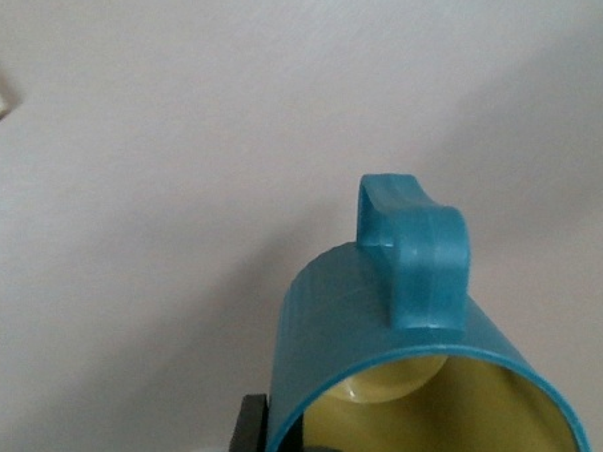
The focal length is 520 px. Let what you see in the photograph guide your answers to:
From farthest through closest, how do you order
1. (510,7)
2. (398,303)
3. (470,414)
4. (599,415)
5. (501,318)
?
(599,415) → (501,318) → (510,7) → (470,414) → (398,303)

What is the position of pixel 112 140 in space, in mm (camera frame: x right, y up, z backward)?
(-110, 50, -302)

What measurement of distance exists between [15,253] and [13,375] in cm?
8.4

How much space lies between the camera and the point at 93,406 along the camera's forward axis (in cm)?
34.1

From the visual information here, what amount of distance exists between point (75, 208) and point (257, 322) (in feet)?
0.43

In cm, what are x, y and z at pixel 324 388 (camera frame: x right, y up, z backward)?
(0.5, -3.6, -11.3)

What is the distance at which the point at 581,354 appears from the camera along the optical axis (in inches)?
13.87

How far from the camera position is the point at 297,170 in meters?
0.31

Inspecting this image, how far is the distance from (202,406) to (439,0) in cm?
29.4

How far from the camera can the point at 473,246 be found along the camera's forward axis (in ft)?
1.08

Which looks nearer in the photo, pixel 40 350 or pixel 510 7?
pixel 510 7

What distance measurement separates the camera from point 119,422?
0.34 metres

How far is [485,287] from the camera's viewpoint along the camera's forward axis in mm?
336

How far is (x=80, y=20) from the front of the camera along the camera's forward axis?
0.938 feet

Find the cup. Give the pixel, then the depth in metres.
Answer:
(431,406), 0.199 metres

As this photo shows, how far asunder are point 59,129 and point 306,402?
0.25 meters

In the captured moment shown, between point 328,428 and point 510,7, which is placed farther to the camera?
point 510,7

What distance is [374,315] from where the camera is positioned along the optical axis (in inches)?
5.02
